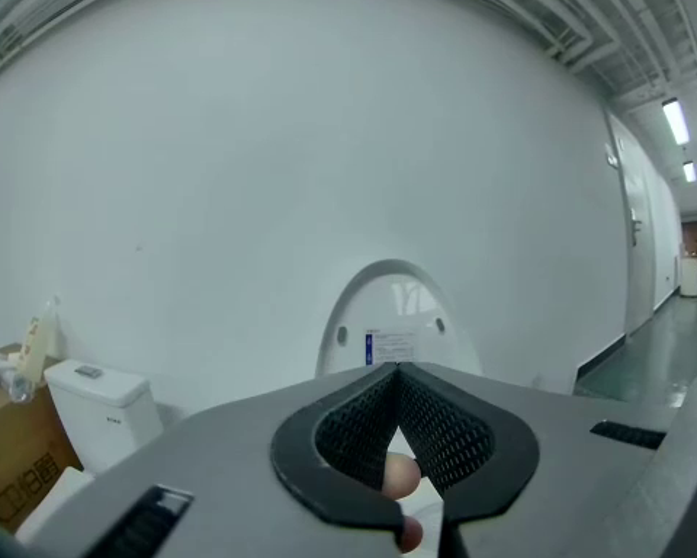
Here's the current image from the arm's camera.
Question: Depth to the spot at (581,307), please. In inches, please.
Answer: Maybe 28.4 inches.

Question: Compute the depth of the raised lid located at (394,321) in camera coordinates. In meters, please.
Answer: 0.550 meters from the camera.

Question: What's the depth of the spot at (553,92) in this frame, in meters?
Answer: Estimated at 0.641 meters.

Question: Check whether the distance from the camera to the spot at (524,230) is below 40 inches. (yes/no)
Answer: yes

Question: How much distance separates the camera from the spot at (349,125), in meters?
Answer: Looks like 0.557 meters.

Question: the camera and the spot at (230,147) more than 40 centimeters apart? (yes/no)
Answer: yes

